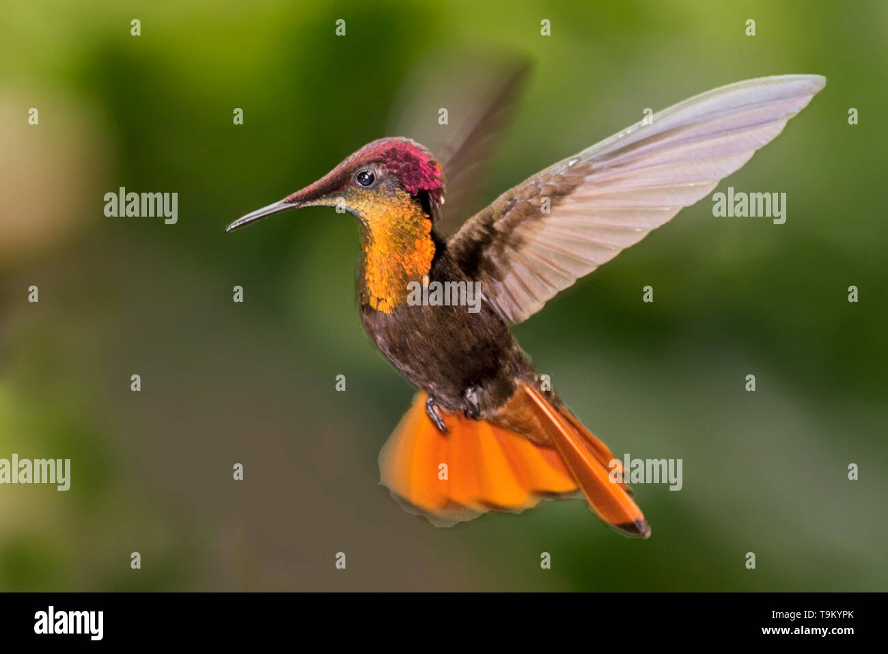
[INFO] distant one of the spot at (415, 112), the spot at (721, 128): the spot at (415, 112)
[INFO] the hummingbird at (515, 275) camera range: 0.213 m
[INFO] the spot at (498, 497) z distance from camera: 0.222 m
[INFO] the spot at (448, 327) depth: 0.205 m
